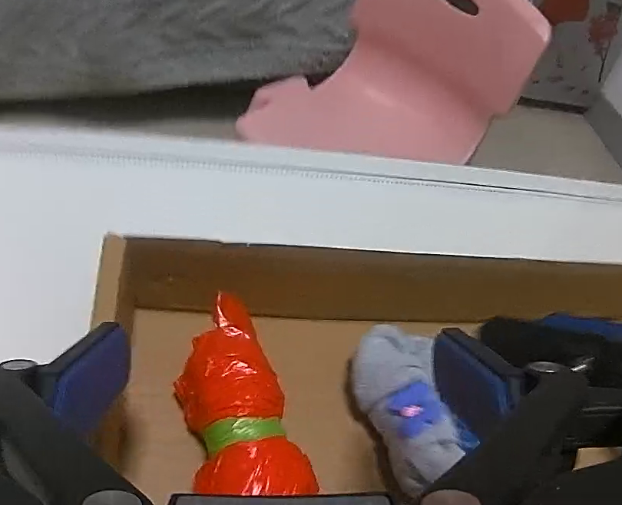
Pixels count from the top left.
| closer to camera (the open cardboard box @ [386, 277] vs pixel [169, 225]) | open cardboard box @ [386, 277] |
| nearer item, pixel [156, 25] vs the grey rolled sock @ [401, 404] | grey rolled sock @ [401, 404] |
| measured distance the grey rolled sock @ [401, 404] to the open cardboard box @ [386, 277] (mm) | 55 |
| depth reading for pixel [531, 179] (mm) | 383 |
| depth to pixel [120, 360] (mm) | 131 |
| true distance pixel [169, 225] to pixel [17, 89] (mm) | 778 |
